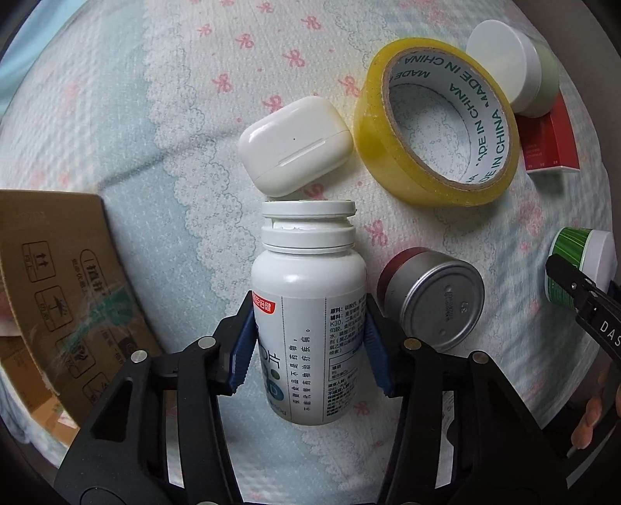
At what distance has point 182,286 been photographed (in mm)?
136

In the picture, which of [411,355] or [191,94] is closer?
[411,355]

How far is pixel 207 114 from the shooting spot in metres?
0.124

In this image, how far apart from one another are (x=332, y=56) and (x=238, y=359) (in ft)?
0.559

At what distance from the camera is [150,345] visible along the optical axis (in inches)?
5.10

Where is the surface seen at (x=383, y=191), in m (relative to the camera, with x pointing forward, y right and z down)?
(0.131, 0.041, -0.027)

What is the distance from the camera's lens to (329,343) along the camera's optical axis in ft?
0.270

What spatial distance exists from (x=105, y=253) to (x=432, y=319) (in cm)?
20.5

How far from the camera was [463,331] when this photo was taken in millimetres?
103

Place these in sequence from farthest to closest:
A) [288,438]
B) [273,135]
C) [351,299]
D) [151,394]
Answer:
[288,438] > [273,135] > [351,299] > [151,394]

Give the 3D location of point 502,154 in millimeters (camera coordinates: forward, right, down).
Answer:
(94, 105, -46)

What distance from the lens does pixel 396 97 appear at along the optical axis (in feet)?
0.412

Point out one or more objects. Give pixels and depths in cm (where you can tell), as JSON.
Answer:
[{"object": "white earbud case", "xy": [295, 146], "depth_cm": 11.2}, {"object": "open cardboard box", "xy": [58, 295]}, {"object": "white pill bottle", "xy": [309, 311], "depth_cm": 8.0}]

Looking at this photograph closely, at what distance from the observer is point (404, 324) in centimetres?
10.0

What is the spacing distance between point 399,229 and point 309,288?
78mm

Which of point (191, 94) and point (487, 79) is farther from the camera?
point (191, 94)

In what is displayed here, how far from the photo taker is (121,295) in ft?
0.403

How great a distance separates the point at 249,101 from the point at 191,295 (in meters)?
0.127
